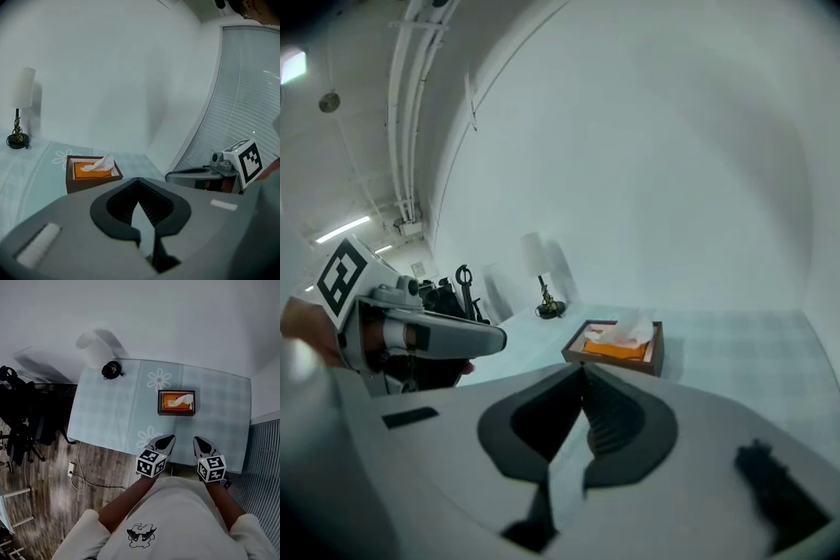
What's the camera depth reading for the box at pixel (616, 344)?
316 millimetres

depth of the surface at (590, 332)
406 millimetres

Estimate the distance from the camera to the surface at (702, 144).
247 millimetres

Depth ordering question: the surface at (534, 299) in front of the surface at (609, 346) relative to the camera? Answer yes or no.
no

